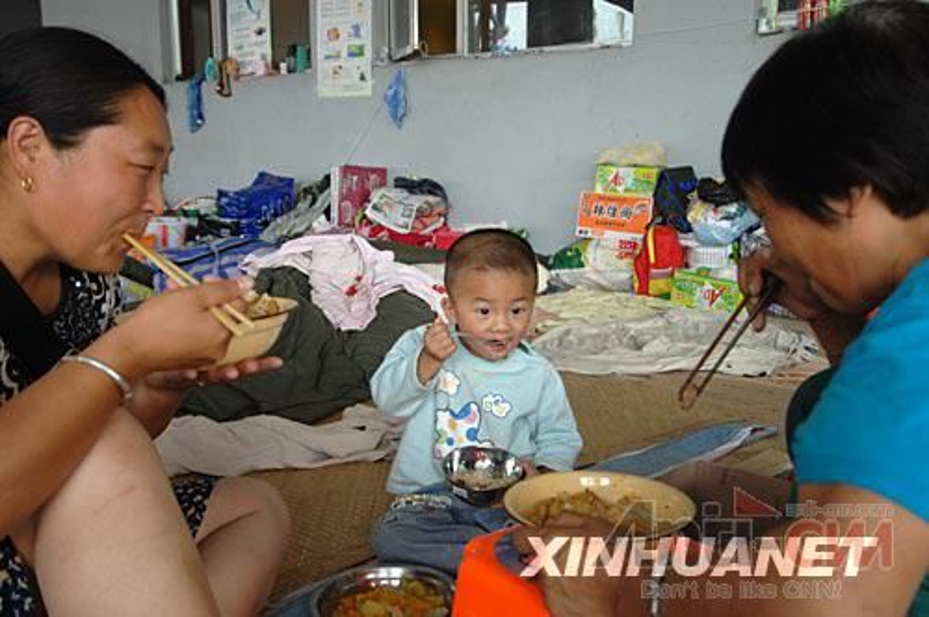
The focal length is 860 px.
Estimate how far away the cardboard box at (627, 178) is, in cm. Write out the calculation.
Edge pixels: (594, 177), (656, 182)
Actual size ≈ 28.8 cm
Size in the image = √((656 − 594)² + (182 − 177)²) = 62 px
Distance from the camera = focal length × actual size ÷ size in the image = 860 × 28.8 ÷ 62 = 399.5 cm
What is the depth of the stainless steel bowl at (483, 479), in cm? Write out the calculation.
Edge pixels: (444, 474), (524, 474)
Actual size ≈ 14.3 cm
Size in the image = 524 − 444 = 80 px
Distance from the camera = focal length × actual size ÷ size in the image = 860 × 14.3 ÷ 80 = 153.7 cm
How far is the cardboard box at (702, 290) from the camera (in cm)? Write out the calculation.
Edge pixels: (671, 286), (743, 295)
Actual size ≈ 30.4 cm
Size in the image = √((743 − 671)² + (295 − 286)²) = 73 px
Distance from the camera = focal length × actual size ÷ size in the image = 860 × 30.4 ÷ 73 = 358.1 cm
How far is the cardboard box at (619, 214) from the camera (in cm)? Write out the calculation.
Edge pixels: (577, 211), (652, 218)
Actual size ≈ 34.7 cm
Size in the image = √((652 − 577)² + (218 − 211)²) = 75 px
Distance from the camera = focal length × actual size ÷ size in the image = 860 × 34.7 ÷ 75 = 397.9 cm
